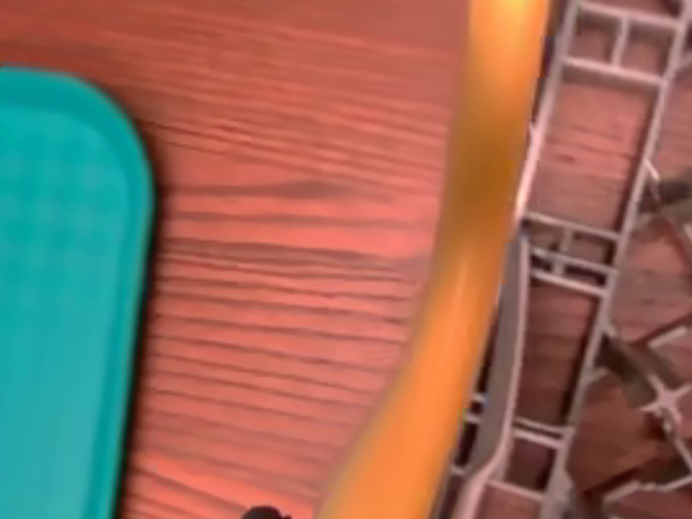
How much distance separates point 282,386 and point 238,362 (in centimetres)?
2.0

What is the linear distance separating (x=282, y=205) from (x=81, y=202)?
8.3 centimetres

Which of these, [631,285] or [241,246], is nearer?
[631,285]

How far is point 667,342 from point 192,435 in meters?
0.178

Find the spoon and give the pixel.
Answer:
(502, 125)

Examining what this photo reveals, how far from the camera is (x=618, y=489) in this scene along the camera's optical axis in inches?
10.98

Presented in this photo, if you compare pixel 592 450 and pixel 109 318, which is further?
pixel 109 318

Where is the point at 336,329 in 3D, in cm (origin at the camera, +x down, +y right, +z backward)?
(2.6, -0.4, -31.5)

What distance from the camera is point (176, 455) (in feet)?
1.077

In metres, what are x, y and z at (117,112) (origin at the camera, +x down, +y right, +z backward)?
(-0.056, -0.087, -0.317)

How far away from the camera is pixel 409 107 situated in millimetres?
310

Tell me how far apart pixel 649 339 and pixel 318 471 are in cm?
12.8

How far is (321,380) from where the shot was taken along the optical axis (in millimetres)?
316

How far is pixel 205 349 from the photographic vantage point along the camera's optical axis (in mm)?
326

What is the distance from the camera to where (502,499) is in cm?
29.8

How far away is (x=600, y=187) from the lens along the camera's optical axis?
29.1 cm

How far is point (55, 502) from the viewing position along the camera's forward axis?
0.336 meters
